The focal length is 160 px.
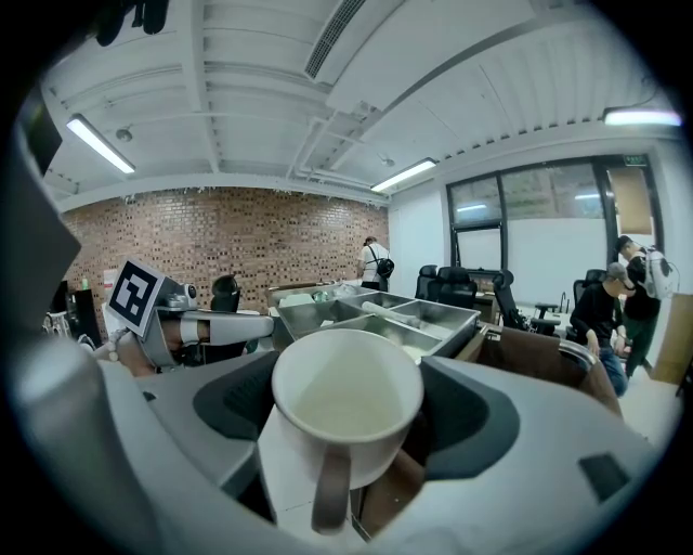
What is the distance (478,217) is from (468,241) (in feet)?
1.45

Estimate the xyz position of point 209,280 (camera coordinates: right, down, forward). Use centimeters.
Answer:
(-208.2, 9.1, 201.2)

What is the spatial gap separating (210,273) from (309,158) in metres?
2.36

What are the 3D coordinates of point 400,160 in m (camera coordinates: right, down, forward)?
(0.871, -1.894, 2.334)

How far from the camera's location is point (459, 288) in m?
1.44

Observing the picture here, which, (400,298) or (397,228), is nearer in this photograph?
(400,298)

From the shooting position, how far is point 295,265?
267.8cm

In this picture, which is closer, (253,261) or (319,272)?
(253,261)

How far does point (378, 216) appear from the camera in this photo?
352.6 cm

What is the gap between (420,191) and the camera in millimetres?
2818

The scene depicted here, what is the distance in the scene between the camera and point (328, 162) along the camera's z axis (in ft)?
7.63

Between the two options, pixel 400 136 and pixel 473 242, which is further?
pixel 473 242

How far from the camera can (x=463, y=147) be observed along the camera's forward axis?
1.72m

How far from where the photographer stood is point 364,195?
3.16m

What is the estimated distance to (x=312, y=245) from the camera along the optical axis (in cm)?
280.6

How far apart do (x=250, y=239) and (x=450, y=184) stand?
3600 mm

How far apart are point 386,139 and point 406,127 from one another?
0.34 m
